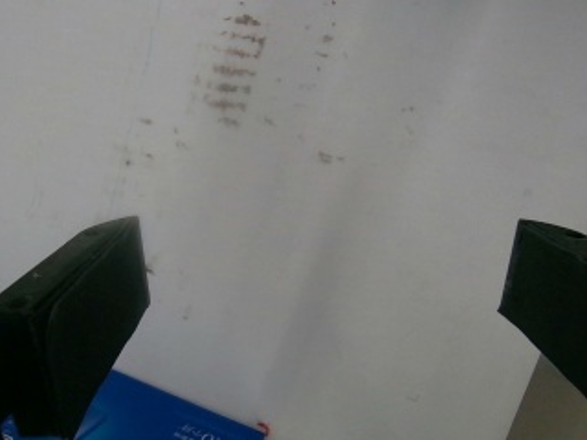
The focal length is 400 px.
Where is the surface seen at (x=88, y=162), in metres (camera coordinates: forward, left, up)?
(0.278, 0.145, 0.041)

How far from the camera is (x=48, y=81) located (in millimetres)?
280

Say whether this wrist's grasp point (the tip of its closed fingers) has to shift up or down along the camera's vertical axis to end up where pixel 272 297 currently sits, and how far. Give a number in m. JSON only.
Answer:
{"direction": "down", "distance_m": 0.044}

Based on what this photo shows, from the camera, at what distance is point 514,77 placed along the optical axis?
23.8 cm

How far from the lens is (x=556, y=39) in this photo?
23.4 centimetres

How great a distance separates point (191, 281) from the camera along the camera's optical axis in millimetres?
272

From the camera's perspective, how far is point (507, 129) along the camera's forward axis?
0.787 ft

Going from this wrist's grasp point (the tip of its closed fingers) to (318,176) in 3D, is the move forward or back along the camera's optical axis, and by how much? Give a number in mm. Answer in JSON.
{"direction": "forward", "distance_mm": 143}

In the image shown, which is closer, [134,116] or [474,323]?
[474,323]

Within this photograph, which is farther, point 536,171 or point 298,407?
point 298,407

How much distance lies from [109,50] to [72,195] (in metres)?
0.105

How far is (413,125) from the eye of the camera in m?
0.247

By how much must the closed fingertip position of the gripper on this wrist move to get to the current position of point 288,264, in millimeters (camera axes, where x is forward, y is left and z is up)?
(148, 10, -22)

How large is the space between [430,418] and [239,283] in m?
0.150

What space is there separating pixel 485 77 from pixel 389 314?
0.156m

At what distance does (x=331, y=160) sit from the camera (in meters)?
0.255

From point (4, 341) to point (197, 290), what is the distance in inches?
8.57

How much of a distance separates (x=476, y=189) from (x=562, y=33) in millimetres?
101

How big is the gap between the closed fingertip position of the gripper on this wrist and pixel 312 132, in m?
0.155

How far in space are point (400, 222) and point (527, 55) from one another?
0.122 m

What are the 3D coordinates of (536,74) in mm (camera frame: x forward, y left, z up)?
(236, -143, 86)

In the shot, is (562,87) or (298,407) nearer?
(562,87)

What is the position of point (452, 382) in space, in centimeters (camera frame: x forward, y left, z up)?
(25.2, -10.0, -10.2)

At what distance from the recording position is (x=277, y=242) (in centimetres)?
26.2

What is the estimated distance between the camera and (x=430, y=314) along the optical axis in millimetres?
251
